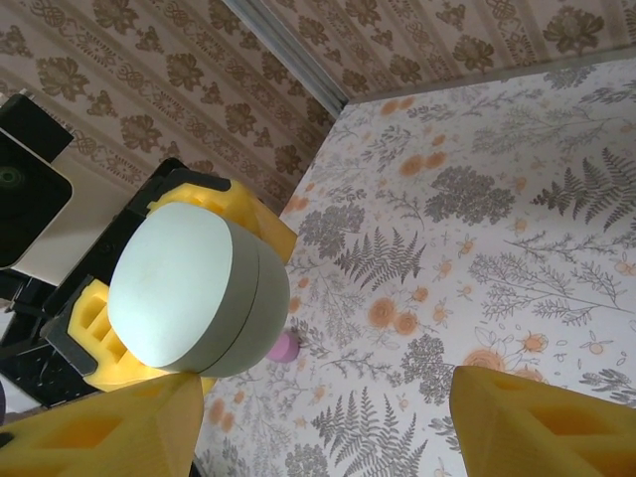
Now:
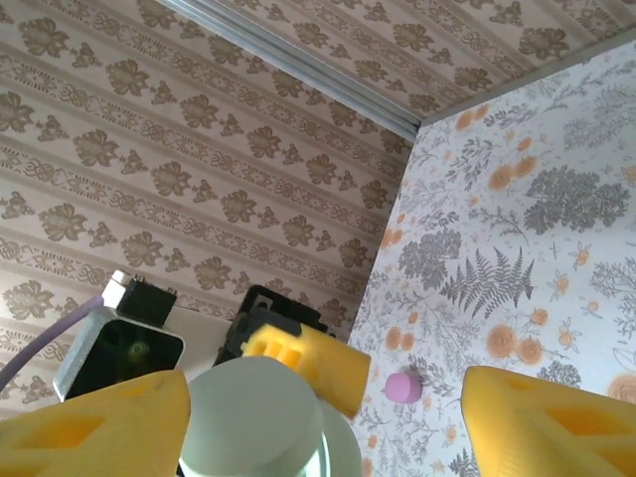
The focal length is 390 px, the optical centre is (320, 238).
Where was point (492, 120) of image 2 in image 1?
[415, 113]
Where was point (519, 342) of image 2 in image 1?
[398, 315]
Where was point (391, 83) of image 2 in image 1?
[329, 52]
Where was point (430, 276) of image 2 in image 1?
[328, 246]
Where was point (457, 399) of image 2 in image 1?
[331, 362]
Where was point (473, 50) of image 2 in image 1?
[414, 41]
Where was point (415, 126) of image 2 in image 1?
[342, 103]
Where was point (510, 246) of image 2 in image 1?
[407, 229]
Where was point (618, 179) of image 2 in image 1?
[509, 186]
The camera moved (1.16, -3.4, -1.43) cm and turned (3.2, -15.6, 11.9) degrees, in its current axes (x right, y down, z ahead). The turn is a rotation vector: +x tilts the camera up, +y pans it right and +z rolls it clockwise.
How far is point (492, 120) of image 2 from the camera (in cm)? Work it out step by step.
Match in image 1: (415, 113)
Lens distortion: small
With the camera's turn undone = (415, 113) rotated by (-3.2, 15.6, -11.9) degrees = (505, 96)
Shift in y = 96 − 120 = -24 px
Pixels from centre = 96 − 238 = -142 px
Depth = (focal length × move down − pixels from centre × move ahead) ÷ shift = (390 × (-3.4) − (-142) × (-1.43)) ÷ (-24) = (-1326 − 203.06) ÷ (-24) = -1529.06 ÷ (-24) = 63.7 cm
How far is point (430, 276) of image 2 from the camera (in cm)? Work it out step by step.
Match in image 1: (328, 246)
Lens distortion: small
With the camera's turn undone = (328, 246) rotated by (-3.2, 15.6, -11.9) degrees = (441, 255)
Shift in y = 255 − 276 = -21 px
Pixels from centre = 255 − 238 = 17 px
Depth = (focal length × move down − pixels from centre × move ahead) ÷ shift = (390 × (-3.4) − 17 × (-1.43)) ÷ (-21) = (-1326 − (-24.31)) ÷ (-21) = -1301.69 ÷ (-21) = 62.0 cm
